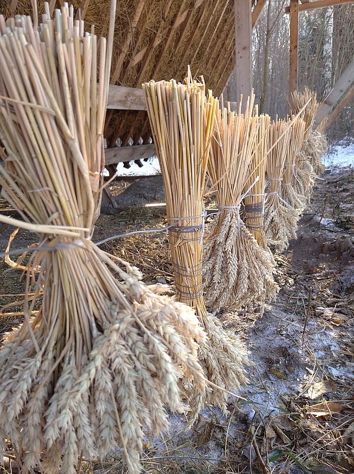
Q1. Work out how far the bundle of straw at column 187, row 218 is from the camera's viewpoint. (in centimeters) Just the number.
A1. 96.6

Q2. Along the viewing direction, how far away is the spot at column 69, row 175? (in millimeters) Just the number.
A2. 776

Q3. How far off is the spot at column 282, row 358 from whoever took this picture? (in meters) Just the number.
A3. 1.209

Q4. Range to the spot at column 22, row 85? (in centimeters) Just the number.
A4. 74.8

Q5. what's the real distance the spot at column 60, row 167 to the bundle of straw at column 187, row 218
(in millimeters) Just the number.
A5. 287

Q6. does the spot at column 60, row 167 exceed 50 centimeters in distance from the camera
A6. Yes.

